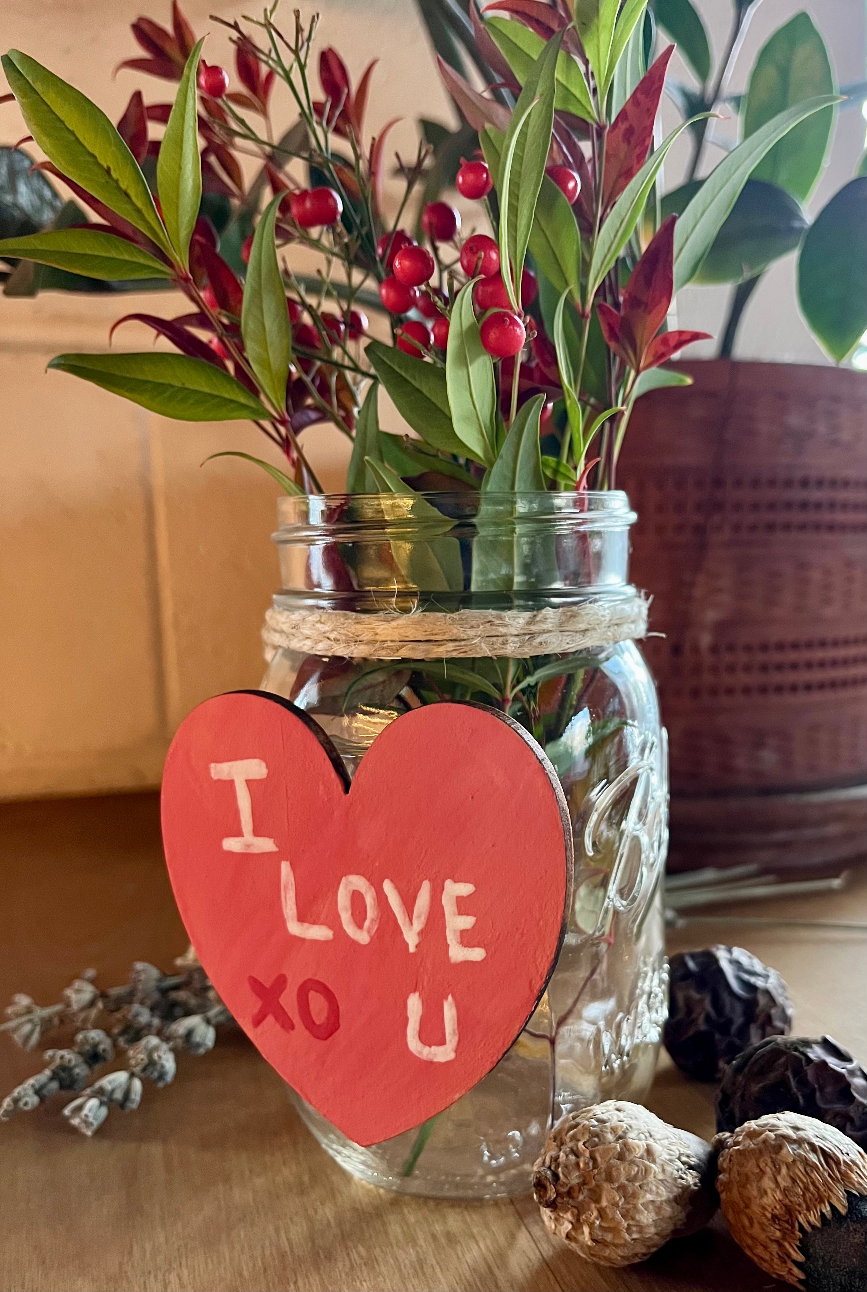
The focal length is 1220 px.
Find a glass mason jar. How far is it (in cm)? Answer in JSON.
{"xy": [568, 729], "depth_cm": 23.5}
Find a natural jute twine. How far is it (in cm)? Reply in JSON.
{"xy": [455, 629], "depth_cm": 21.4}
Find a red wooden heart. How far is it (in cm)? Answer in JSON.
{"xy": [368, 897], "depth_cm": 21.8}
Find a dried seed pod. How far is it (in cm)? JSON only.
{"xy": [623, 1182], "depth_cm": 19.7}
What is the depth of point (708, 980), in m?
0.266
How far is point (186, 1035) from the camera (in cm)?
26.7
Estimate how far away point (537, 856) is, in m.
0.202
